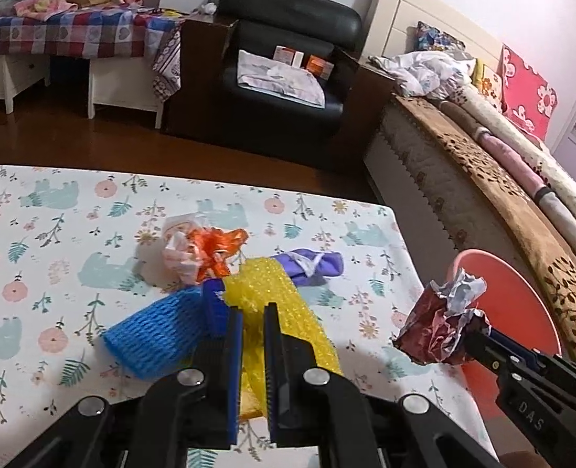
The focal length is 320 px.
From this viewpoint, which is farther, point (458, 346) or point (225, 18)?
point (225, 18)

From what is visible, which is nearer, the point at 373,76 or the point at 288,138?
the point at 373,76

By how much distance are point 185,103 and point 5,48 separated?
0.97m

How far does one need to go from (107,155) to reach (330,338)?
1.21m

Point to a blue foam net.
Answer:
(157,338)

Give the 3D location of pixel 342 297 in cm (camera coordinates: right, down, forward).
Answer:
(5.3, 6.1, 30.4)

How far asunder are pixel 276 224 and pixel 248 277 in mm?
195

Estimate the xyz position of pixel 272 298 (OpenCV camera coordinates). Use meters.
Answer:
(-0.007, 0.030, 0.149)

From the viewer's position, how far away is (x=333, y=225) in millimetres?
377

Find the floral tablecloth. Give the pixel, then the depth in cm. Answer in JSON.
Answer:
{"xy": [42, 254], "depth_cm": 21.9}

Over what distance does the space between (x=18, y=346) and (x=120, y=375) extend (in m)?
0.08

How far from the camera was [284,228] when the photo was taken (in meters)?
0.35

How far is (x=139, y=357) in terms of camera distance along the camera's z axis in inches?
7.02

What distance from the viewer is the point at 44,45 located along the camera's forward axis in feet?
3.02

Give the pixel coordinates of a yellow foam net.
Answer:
[278, 301]

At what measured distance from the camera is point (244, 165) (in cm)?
133.3

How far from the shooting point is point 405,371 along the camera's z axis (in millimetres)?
260

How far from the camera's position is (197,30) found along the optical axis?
40.16 inches

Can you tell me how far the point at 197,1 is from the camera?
1.40 m

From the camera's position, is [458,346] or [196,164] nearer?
[458,346]
